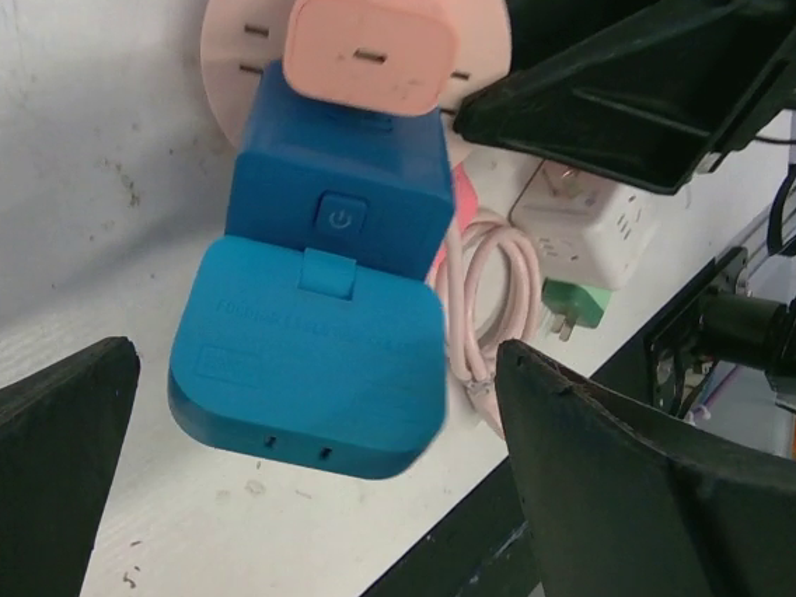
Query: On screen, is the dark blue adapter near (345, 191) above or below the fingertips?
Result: above
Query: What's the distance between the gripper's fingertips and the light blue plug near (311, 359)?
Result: around 15 mm
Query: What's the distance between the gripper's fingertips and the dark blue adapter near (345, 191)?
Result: around 39 mm
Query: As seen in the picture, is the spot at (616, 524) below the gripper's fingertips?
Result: yes
